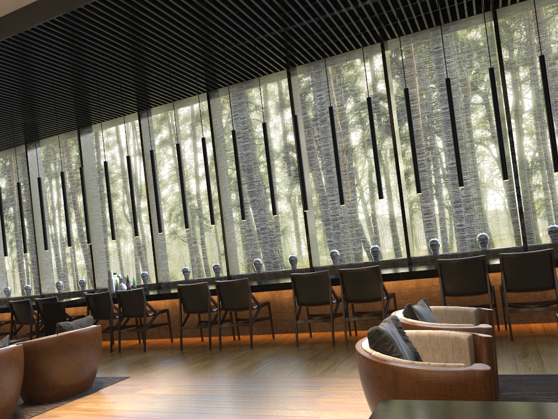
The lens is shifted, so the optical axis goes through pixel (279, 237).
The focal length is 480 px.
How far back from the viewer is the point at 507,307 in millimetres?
4574

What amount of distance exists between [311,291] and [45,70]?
188 inches

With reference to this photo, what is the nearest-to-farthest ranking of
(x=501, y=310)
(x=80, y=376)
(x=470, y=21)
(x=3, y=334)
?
(x=80, y=376), (x=501, y=310), (x=470, y=21), (x=3, y=334)

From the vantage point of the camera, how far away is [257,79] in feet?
25.9

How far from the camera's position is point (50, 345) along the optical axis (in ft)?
13.7

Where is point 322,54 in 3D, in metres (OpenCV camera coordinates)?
(0.67, -2.79, 7.33)

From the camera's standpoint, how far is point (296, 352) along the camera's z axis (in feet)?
16.9

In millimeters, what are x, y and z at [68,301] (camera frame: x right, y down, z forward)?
(-2914, 885, 6692)

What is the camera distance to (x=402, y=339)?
2.38 m

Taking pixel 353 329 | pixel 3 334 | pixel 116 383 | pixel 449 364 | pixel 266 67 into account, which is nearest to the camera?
pixel 449 364

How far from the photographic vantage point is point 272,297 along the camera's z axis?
6.48 metres

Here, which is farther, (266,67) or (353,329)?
(266,67)

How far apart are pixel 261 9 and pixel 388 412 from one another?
5.25 meters

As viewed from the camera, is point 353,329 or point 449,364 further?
point 353,329

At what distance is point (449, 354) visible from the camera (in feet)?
8.15

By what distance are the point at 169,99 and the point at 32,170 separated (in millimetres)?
3831

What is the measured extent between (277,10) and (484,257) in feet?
12.2

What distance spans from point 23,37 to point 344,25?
157 inches

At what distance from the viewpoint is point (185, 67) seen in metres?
7.21

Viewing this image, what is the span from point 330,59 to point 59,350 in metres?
5.60

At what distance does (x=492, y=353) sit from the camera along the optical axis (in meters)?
2.40

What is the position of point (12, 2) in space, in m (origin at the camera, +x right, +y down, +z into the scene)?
(-2.96, -2.62, 5.36)
